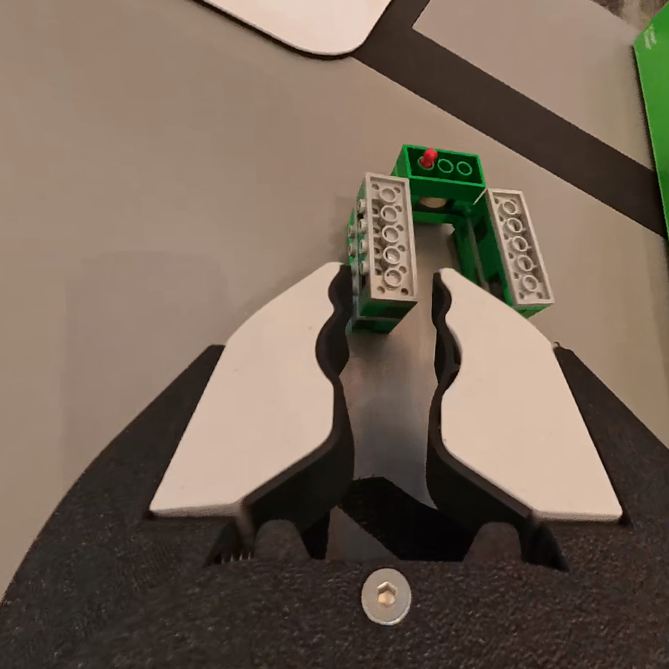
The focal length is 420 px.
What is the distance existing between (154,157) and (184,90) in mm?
38

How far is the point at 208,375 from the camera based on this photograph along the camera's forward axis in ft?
0.297

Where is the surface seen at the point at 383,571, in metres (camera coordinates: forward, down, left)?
(0.054, 0.029, -0.007)

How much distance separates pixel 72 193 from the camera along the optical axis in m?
0.161

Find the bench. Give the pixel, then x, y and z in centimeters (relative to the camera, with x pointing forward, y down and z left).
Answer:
(105, 180), at (16.4, -5.7, 8.0)

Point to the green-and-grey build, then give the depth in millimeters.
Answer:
(386, 235), 138 millimeters

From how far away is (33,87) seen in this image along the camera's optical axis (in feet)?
0.563

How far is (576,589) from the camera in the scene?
0.049 metres

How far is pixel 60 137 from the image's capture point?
166 millimetres

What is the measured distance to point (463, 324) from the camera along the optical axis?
0.097m

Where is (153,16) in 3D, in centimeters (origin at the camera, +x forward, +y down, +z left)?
(19.4, -14.5, 7.9)

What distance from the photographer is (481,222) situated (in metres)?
0.156

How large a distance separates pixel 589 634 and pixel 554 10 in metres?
0.363

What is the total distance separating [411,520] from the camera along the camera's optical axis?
14.3cm
